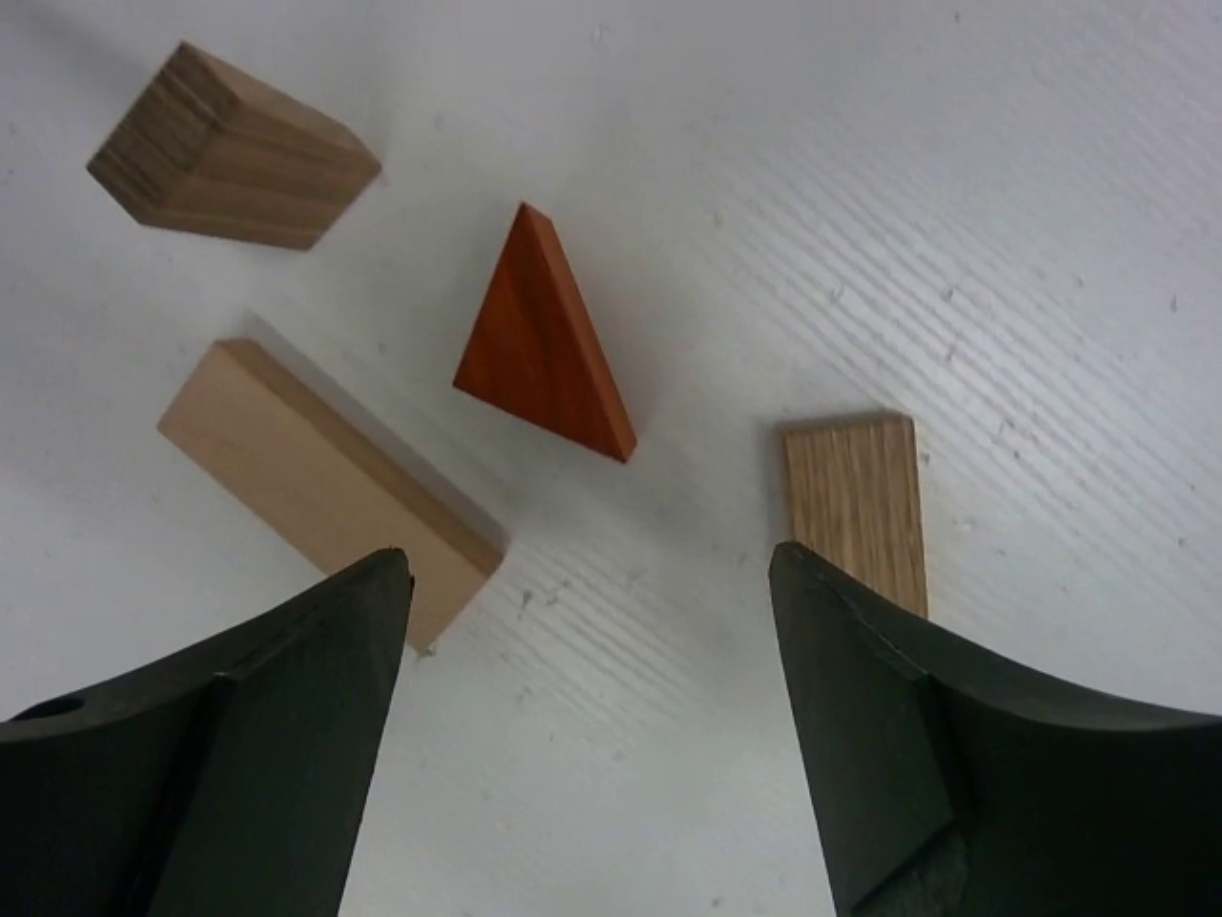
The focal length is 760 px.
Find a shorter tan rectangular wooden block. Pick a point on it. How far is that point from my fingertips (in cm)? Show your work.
Where the fingertips would meet: pixel (588, 561), depth: about 14.9 cm
Shorter tan rectangular wooden block: pixel (243, 419), depth: about 18.5 cm
Ahead = object depth - fingertip depth = 18.5 - 14.9 = 3.6 cm
Right of the fingertips: about -8.6 cm
Down from the fingertips: about -3.0 cm
Straight-line distance = sqrt(ahead^2 + right^2 + down^2) = sqrt(3.6^2 + (-8.6)^2 + (-3.0)^2) = 9.8 cm
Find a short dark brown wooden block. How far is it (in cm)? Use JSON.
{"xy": [214, 153], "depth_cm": 13.1}
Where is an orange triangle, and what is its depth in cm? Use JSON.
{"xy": [531, 362], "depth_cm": 16.0}
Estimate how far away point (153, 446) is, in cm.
20.5
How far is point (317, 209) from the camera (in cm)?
17.5
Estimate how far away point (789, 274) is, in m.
0.177
